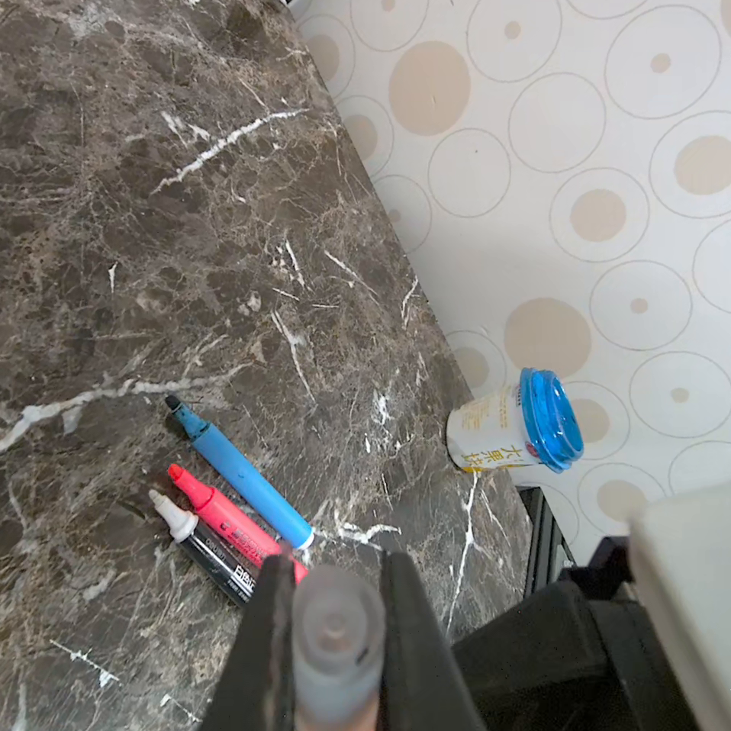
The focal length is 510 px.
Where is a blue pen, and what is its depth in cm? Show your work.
Location: (210, 444)
Edges: (166, 396), (308, 544)
Size in the image = √((308 − 166)² + (544 − 396)²) = 205 px
Actual size ≈ 12.0 cm
Depth = focal length × actual size ÷ size in the image = 510 × 12.0 ÷ 205 = 29.9 cm
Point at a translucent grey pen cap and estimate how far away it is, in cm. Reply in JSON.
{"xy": [337, 603], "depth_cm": 7.8}
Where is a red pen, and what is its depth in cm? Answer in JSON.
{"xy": [215, 507], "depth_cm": 26.5}
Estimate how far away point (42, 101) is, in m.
0.29
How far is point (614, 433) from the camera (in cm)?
65.6
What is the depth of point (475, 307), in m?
0.69
